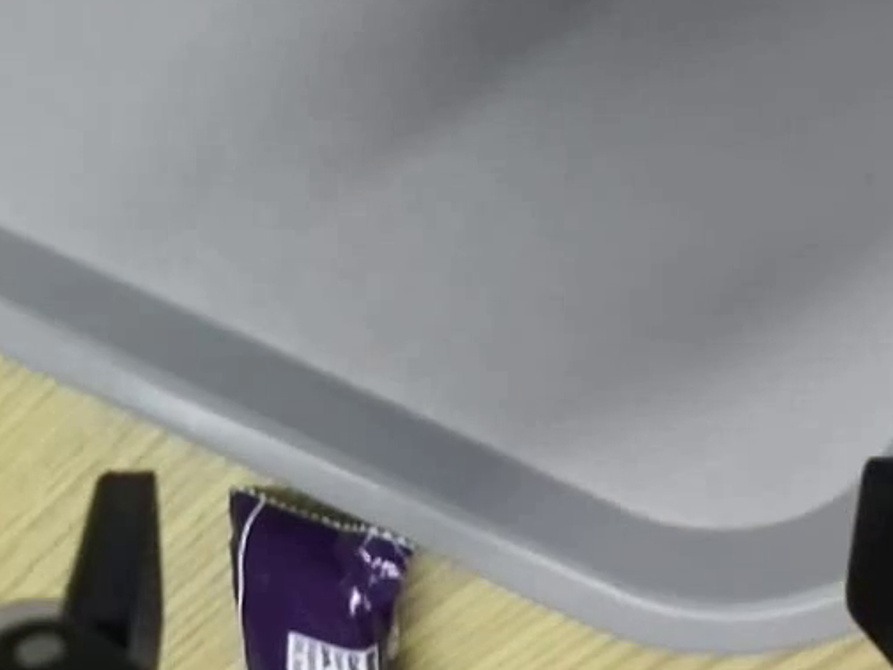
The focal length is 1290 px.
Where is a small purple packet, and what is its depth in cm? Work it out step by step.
Pixel: (326, 616)
Edges: (242, 653), (398, 644)
Size in pixels = √((398 − 242)² + (653 − 644)²) = 156 px
Real size ≈ 3.4 cm
Distance from the camera = focal length × real size ÷ size in pixels = 1290 × 3.4 ÷ 156 = 28.1 cm
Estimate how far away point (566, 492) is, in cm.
26.7
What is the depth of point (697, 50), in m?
0.229
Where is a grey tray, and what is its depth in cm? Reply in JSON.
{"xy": [112, 66], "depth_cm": 25.7}
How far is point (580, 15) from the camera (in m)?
0.232
